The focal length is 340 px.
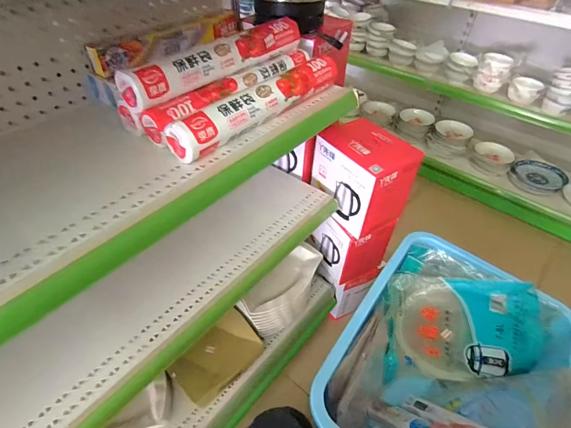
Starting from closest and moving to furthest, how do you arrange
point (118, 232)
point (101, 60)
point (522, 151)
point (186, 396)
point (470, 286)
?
point (118, 232)
point (101, 60)
point (470, 286)
point (186, 396)
point (522, 151)

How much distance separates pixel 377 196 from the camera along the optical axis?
780mm

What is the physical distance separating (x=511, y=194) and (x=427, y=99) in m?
0.696

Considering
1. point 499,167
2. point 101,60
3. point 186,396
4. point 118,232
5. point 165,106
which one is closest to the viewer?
point 118,232

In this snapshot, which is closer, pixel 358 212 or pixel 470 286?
pixel 470 286

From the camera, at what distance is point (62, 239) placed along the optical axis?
0.374m

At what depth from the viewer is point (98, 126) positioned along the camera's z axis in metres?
0.661

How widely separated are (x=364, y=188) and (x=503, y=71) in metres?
1.057

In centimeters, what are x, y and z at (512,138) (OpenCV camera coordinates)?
(117.4, -39.2, 177.1)

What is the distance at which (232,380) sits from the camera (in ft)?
2.841

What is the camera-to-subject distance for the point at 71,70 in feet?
1.908

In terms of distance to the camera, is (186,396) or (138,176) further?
(186,396)

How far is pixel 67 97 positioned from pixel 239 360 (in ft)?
2.461

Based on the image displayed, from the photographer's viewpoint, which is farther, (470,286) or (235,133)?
(470,286)

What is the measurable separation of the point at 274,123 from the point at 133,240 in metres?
0.300

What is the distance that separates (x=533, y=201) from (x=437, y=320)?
1180 mm

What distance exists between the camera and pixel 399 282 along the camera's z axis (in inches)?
29.59

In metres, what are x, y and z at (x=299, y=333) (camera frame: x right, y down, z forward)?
(0.042, 0.360, 1.022)

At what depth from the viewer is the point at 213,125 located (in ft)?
1.536

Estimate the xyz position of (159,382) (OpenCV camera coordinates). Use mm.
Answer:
(-295, 395, 788)

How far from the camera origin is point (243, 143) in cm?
51.9

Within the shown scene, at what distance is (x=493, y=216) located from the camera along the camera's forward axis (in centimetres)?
170.4

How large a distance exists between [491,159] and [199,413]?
5.126ft
